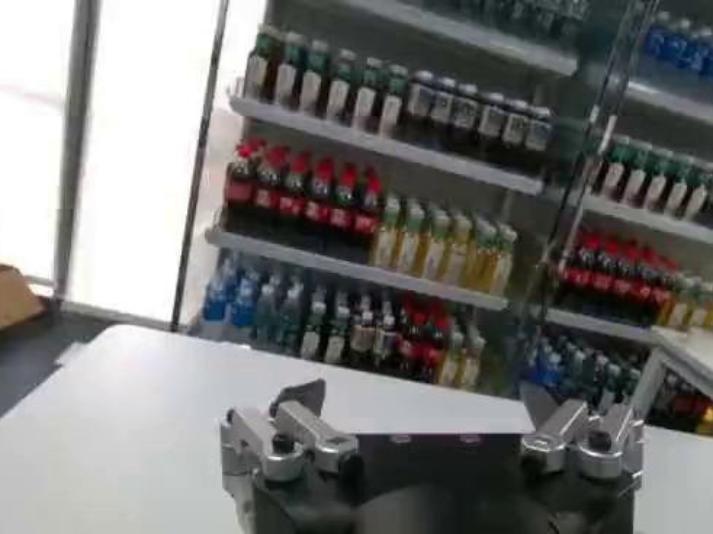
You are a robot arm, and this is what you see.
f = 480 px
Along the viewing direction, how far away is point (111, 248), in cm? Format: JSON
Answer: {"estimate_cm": 199.6}
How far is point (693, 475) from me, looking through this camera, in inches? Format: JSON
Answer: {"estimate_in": 22.8}
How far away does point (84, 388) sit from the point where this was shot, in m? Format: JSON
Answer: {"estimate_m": 0.489}
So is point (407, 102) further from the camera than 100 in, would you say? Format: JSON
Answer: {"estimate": false}
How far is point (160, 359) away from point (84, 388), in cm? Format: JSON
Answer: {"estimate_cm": 9.0}
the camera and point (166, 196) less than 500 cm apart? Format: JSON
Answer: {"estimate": true}
